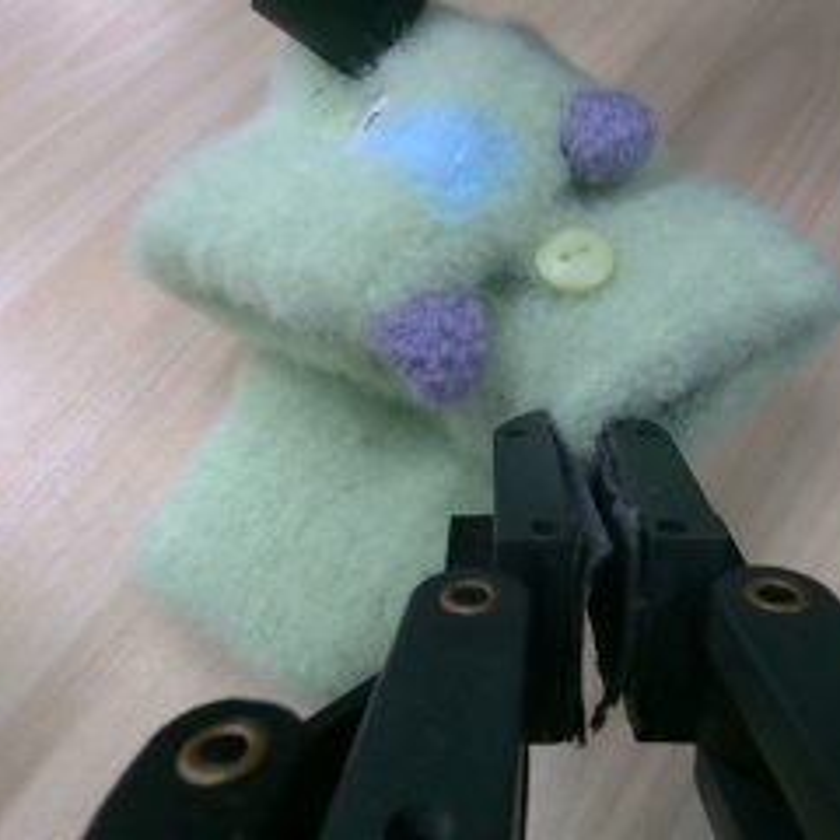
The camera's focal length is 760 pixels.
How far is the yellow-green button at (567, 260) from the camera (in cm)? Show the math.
Physical size ≈ 1.2 cm
Edges: (537, 260), (614, 260)
Size in pixels = 614 - 537 = 77 px
Distance = focal length × physical size / size in pixels = 760 × 1.2 / 77 = 11.8 cm
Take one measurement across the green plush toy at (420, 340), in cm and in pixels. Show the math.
Physical size ≈ 11.7 cm
Edges: (182, 614), (633, 98)
Size in pixels = √((633 - 182)² + (614 - 98)²) = 685 px
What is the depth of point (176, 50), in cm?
22.6
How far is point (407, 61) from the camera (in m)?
0.125
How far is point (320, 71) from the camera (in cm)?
12.9
